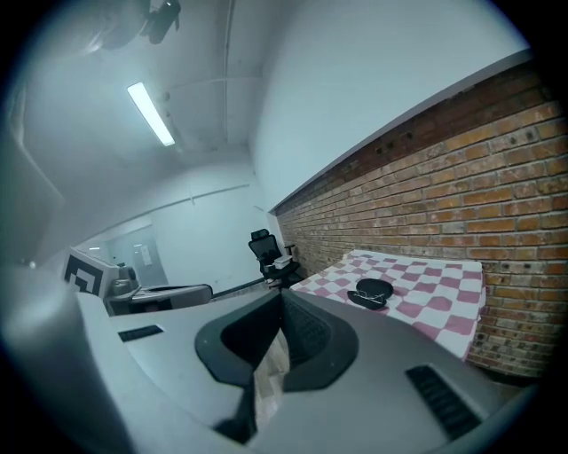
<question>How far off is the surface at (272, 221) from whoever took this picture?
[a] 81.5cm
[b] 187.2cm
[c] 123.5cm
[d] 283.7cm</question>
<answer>[d] 283.7cm</answer>
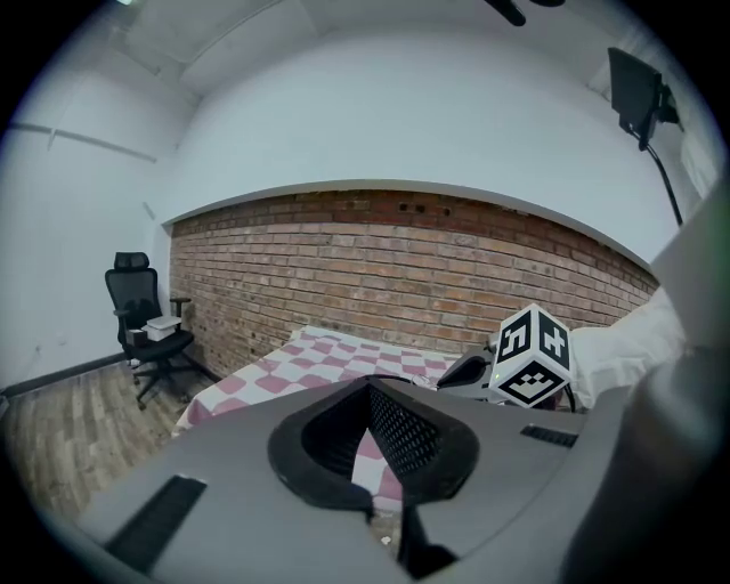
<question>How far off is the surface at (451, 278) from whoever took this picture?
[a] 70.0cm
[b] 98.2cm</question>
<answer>[a] 70.0cm</answer>
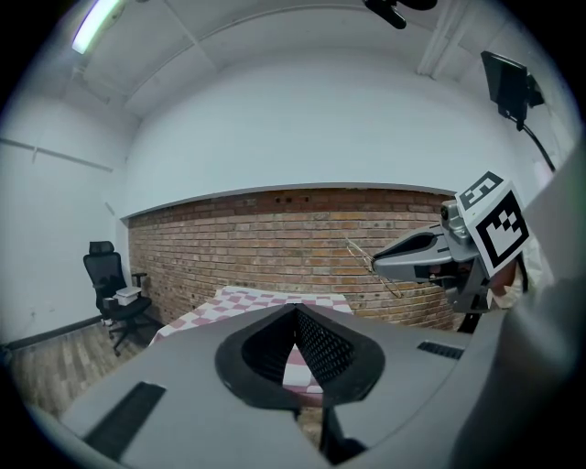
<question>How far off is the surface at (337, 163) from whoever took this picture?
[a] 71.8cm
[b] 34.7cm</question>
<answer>[a] 71.8cm</answer>
